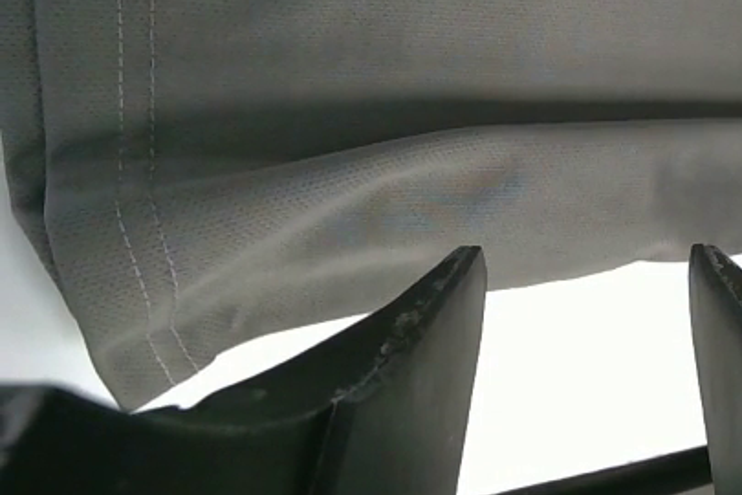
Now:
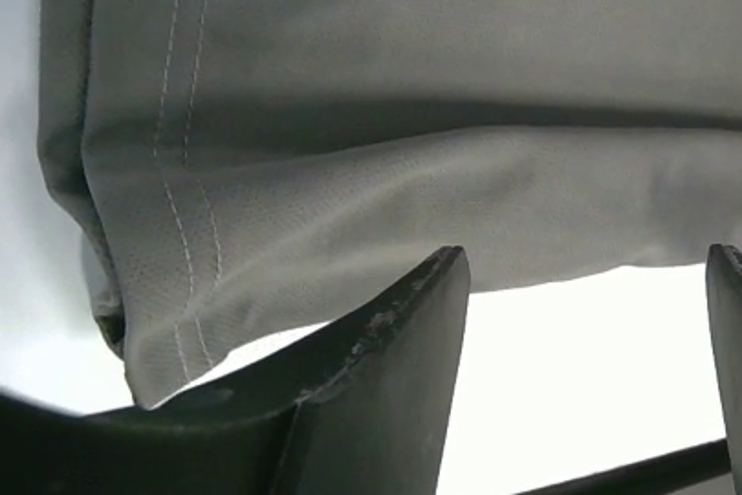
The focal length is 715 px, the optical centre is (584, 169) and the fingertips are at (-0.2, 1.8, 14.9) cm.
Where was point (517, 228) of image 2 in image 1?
[506, 229]
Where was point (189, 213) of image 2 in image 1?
[137, 230]
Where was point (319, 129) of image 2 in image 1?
[292, 135]
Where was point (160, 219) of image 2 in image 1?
[108, 237]
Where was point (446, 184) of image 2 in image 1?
[423, 188]
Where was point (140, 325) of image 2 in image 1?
[98, 338]
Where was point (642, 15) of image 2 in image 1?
[638, 0]
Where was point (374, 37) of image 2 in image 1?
[339, 42]
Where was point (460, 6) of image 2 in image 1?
[430, 4]
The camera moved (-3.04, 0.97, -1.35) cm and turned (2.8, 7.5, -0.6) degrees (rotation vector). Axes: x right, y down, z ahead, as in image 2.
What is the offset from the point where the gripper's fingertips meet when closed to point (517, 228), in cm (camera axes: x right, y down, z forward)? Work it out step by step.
Same point in image 1: (506, 229)
Lens distortion: small
With the camera's turn undone = (506, 229) rotated by (-2.8, -7.5, 0.6) degrees = (408, 265)
Shift in x = 408 - 517 = -109 px
Pixels from centre = 408 - 584 = -176 px
Depth = (focal length * move right - pixels from centre * move ahead) / shift = (715 * (-3.04) - (-176) * (-1.35)) / (-109) = (-2173.6 - 237.6) / (-109) = -2411.2 / (-109) = 22.1 cm
Right of the camera = (x - centre x) * depth / focal length = (517 - 584) * 22.1 / 715 = -2.1 cm
Down from the camera = (y - centre y) * depth / focal length = (228 - 169) * 22.1 / 715 = 1.8 cm
From the fingertips = (right, down, depth) - fingertips = (-2.1, 1.8, 22.1) - (-0.2, 1.8, 14.9) = (-1.9, 0.0, 7.2) cm
Between the fingers? no
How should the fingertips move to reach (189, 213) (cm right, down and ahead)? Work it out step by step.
Same point in image 1: (137, 230)
Lens distortion: small
With the camera's turn undone = (137, 230) rotated by (-2.8, -7.5, 0.6) degrees = (-10, 268)
Shift in x = -10 - 189 = -199 px
Pixels from centre = -10 - 584 = -594 px
Depth = (focal length * move right - pixels from centre * move ahead) / shift = (715 * (-3.04) - (-594) * (-1.35)) / (-199) = (-2173.6 - 801.9) / (-199) = -2975.5 / (-199) = 15.0 cm
Right of the camera = (x - centre x) * depth / focal length = (189 - 584) * 15.0 / 715 = -8.3 cm
Down from the camera = (y - centre y) * depth / focal length = (213 - 169) * 15.0 / 715 = 0.9 cm
From the fingertips = (right, down, depth) - fingertips = (-8.3, 0.9, 15.0) - (-0.2, 1.8, 14.9) = (-8.1, -0.9, 0.1) cm
Between the fingers? no
